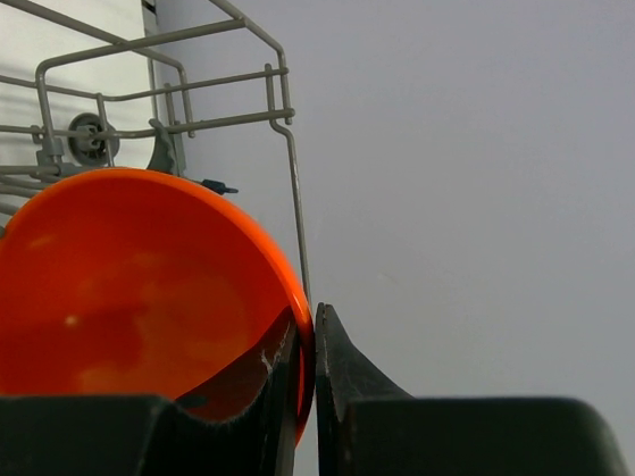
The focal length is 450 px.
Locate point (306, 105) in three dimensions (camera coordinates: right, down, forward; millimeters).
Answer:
(-11, -131, 447)

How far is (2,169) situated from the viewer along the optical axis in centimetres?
22.6

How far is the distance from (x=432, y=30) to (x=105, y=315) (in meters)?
0.38

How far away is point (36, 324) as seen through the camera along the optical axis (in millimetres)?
163

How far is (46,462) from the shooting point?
3.1cm

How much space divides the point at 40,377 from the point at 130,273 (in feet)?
0.16

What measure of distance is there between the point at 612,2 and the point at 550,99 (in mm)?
90

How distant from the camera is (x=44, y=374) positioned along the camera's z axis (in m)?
0.16

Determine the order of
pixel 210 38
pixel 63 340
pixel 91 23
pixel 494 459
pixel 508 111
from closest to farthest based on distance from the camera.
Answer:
pixel 494 459
pixel 63 340
pixel 91 23
pixel 508 111
pixel 210 38

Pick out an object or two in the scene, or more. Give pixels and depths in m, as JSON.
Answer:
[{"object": "orange-red bowl", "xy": [119, 285], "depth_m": 0.174}]

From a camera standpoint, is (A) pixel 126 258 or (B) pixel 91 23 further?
(B) pixel 91 23

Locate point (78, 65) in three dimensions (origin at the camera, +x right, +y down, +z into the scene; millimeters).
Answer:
(-175, -127, 335)

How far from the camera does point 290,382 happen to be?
0.315 ft

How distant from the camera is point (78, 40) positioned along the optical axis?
0.34 m

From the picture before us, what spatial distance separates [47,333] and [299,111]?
336mm

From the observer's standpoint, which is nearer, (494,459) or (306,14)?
(494,459)

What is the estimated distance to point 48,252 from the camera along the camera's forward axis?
0.517 feet

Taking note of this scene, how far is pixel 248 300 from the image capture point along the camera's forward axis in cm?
16.7
